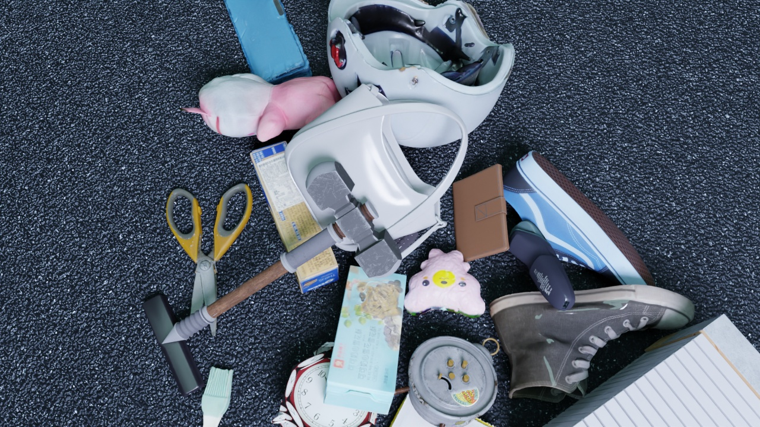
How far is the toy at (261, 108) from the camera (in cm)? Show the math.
Endpoints: (182, 108), (323, 112)
Real span ≈ 20.1 cm
Apparent span = sqrt((323 - 182)^2 + (112 - 108)^2) = 141 px
Focal length ≈ 540 px
Depth = focal length * real span / apparent span = 540 * 20.1 / 141 = 77.0 cm
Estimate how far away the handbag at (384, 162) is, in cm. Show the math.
Endpoints: (291, 140), (448, 189)
Real span ≈ 20.2 cm
Apparent span = sqrt((448 - 291)^2 + (189 - 140)^2) = 164 px
Depth = focal length * real span / apparent span = 540 * 20.2 / 164 = 66.5 cm
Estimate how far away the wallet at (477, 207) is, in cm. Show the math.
Endpoints: (476, 172), (483, 257)
Real span ≈ 11.4 cm
Apparent span = sqrt((483 - 476)^2 + (257 - 172)^2) = 85 px
Depth = focal length * real span / apparent span = 540 * 11.4 / 85 = 72.4 cm
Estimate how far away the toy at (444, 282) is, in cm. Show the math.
Endpoints: (404, 304), (485, 304)
Real span ≈ 10.5 cm
Apparent span = 485 - 404 = 81 px
Depth = focal length * real span / apparent span = 540 * 10.5 / 81 = 70.0 cm
